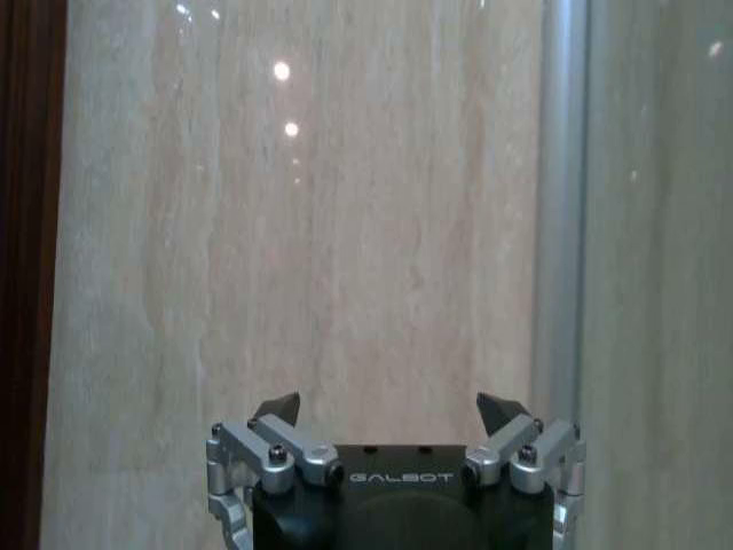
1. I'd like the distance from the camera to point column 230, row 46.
37.8 centimeters
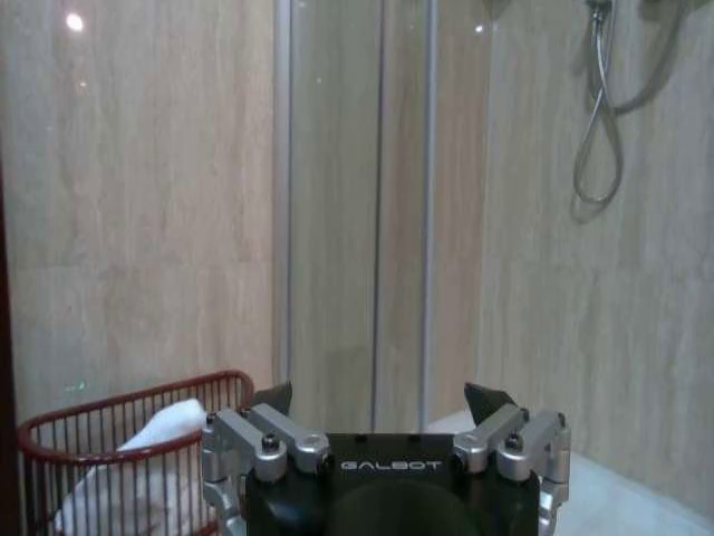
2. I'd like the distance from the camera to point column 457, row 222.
132.4 centimeters
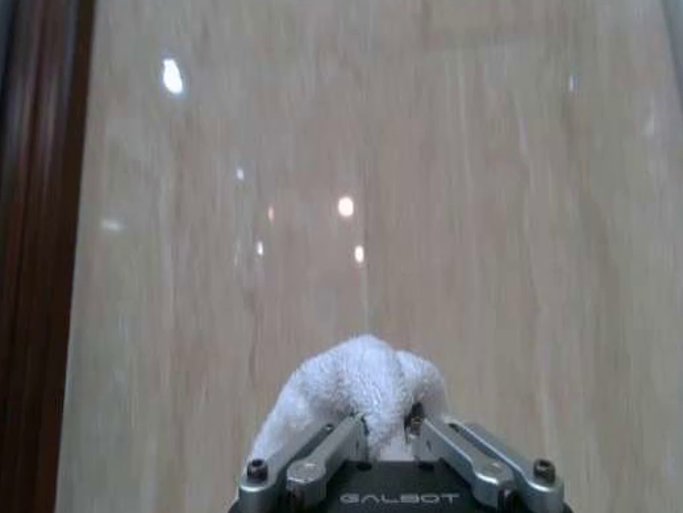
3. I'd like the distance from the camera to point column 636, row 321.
29.4 centimeters
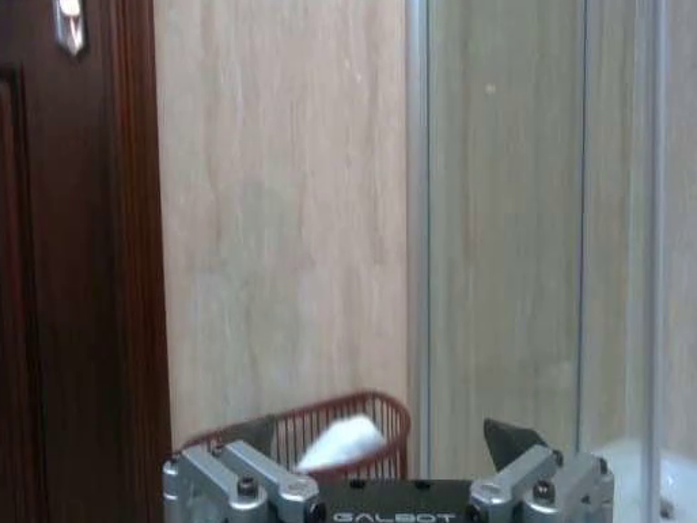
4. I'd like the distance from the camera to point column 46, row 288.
74.4 centimeters
